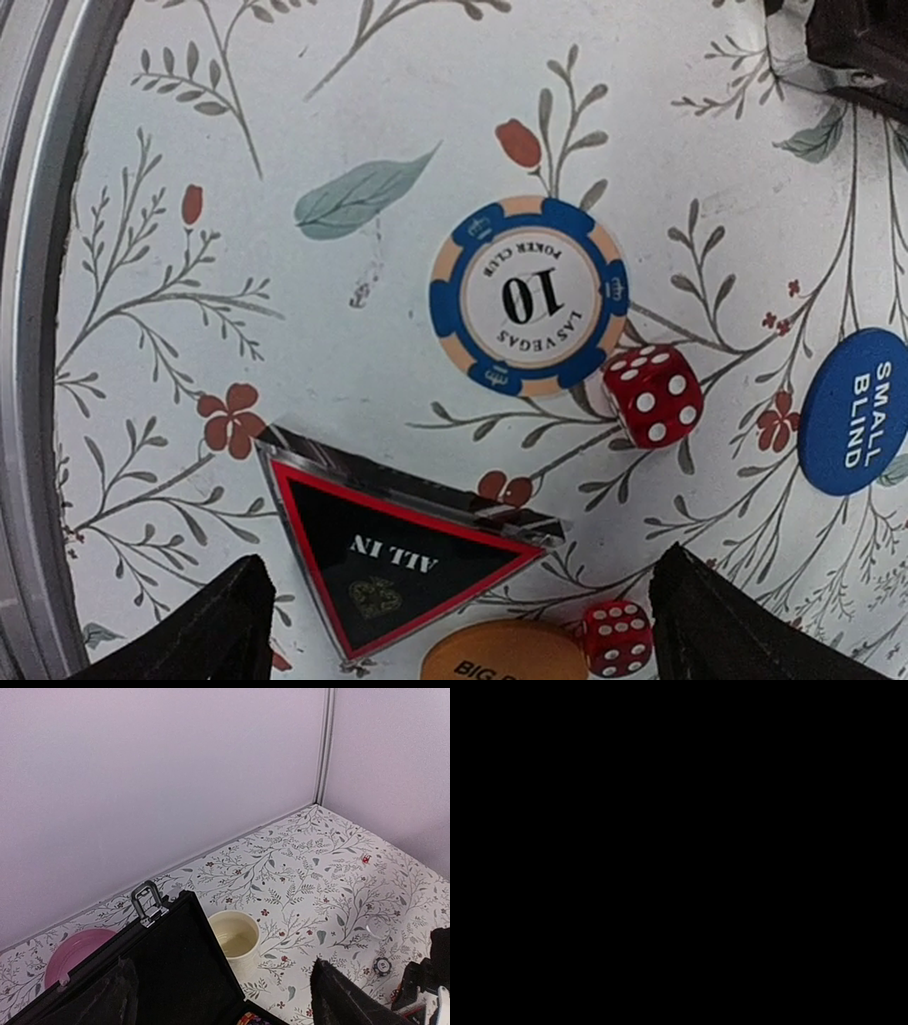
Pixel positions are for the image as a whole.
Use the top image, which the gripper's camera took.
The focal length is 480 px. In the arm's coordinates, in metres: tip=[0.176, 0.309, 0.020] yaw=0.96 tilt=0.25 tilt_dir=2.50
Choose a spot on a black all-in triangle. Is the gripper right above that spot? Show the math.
Black all-in triangle: pixel (390, 546)
Spot straight below the gripper: (461, 573)
Gap right in the image ~ -0.015 m
Gap up in the image ~ 0.008 m
Image right, in the arm's axes = (cos(yaw), sin(yaw)) = (cos(0.96), sin(0.96)) = (0.574, 0.819)
Image up, in the arm's axes = (-sin(yaw), cos(yaw)) = (-0.819, 0.574)
Move = gap right * image right + gap up * image up = -0.015 * (0.574, 0.819) + 0.008 * (-0.819, 0.574) = (-0.015, -0.008) m
Goal = tip + move = (0.176, 0.309) + (-0.015, -0.008) = (0.161, 0.301) m
Length of the move = sqrt((-0.015)**2 + (-0.008)**2) = 0.017 m
Lined up (within 0.02 m)? 0.017 < 0.02, so yes
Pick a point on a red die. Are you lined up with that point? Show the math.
Red die: pixel (652, 395)
Spot straight below the gripper: (461, 573)
Gap right in the image ~ 0.035 m
Gap up in the image ~ 0.042 m
Image right, in the arm's axes = (cos(yaw), sin(yaw)) = (cos(0.96), sin(0.96)) = (0.574, 0.819)
Image up, in the arm's axes = (-sin(yaw), cos(yaw)) = (-0.819, 0.574)
Move = gap right * image right + gap up * image up = 0.035 * (0.574, 0.819) + 0.042 * (-0.819, 0.574) = (-0.014, 0.053) m
Goal = tip + move = (0.176, 0.309) + (-0.014, 0.053) = (0.162, 0.362) m
Length of the move = sqrt((-0.014)**2 + 0.053**2) = 0.055 m
Lined up (within 0.02 m)? 0.055 >= 0.02, so no
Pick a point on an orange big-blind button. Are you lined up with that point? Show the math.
Orange big-blind button: pixel (504, 654)
Spot straight below the gripper: (461, 573)
Gap right in the image ~ 0.011 m
Gap up in the image ~ -0.036 m
Image right, in the arm's axes = (cos(yaw), sin(yaw)) = (cos(0.96), sin(0.96)) = (0.574, 0.819)
Image up, in the arm's axes = (-sin(yaw), cos(yaw)) = (-0.819, 0.574)
Move = gap right * image right + gap up * image up = 0.011 * (0.574, 0.819) + (-0.036) * (-0.819, 0.574) = (0.036, -0.012) m
Goal = tip + move = (0.176, 0.309) + (0.036, -0.012) = (0.212, 0.297) m
Length of the move = sqrt(0.036**2 + (-0.012)**2) = 0.038 m
Lined up (within 0.02 m)? 0.038 >= 0.02, so no
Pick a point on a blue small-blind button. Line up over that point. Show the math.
Blue small-blind button: pixel (856, 410)
Spot straight below the gripper: (461, 573)
Gap right in the image ~ 0.106 m
Gap up in the image ~ 0.029 m
Image right, in the arm's axes = (cos(yaw), sin(yaw)) = (cos(0.96), sin(0.96)) = (0.574, 0.819)
Image up, in the arm's axes = (-sin(yaw), cos(yaw)) = (-0.819, 0.574)
Move = gap right * image right + gap up * image up = 0.106 * (0.574, 0.819) + 0.029 * (-0.819, 0.574) = (0.037, 0.103) m
Goal = tip + move = (0.176, 0.309) + (0.037, 0.103) = (0.213, 0.412) m
Length of the move = sqrt(0.037**2 + 0.103**2) = 0.109 m
Lined up already (within 0.02 m)? 0.109 >= 0.02, so no
